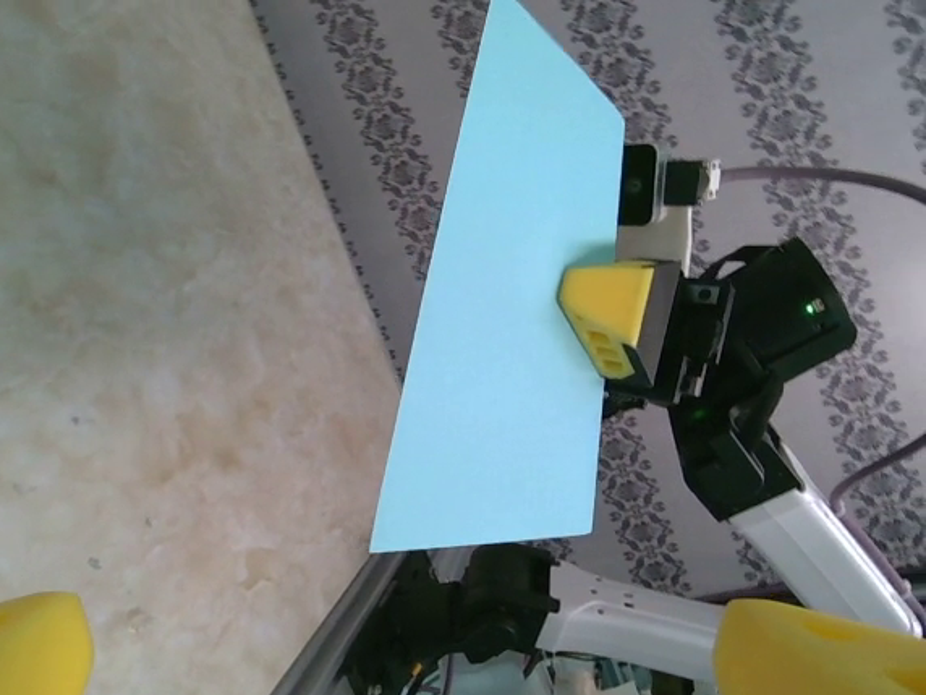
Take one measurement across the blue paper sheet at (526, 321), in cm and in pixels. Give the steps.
True size: about 18.3 cm
Endpoints: (478, 544), (581, 70)
Size in the image = sqrt((581 - 478)^2 + (544 - 70)^2) = 485 px
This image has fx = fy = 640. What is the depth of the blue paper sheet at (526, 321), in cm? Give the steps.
Distance = focal length * true size / size in the image = 640 * 18.3 / 485 = 24.1 cm
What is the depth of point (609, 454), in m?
0.820
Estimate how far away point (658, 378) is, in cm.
29.9
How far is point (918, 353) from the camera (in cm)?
68.2
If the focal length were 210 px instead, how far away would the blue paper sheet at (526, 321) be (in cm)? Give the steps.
Distance = focal length * true size / size in the image = 210 * 18.3 / 485 = 7.9 cm
